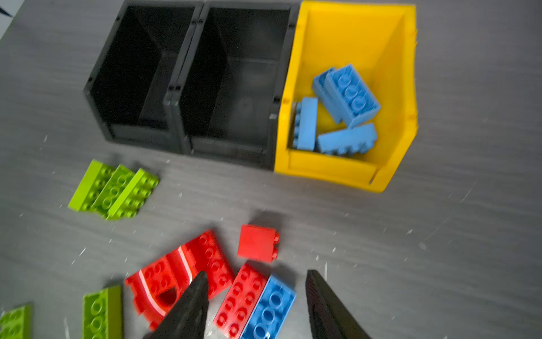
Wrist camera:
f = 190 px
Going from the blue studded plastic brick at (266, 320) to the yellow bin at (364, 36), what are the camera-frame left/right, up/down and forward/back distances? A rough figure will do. right: 0.12 meters, then up: 0.29 meters, then forward: 0.04 meters
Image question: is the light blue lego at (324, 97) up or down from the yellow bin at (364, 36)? down
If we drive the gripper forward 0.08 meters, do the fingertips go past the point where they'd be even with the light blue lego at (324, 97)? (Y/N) N
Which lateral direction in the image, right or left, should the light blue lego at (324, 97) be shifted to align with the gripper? left
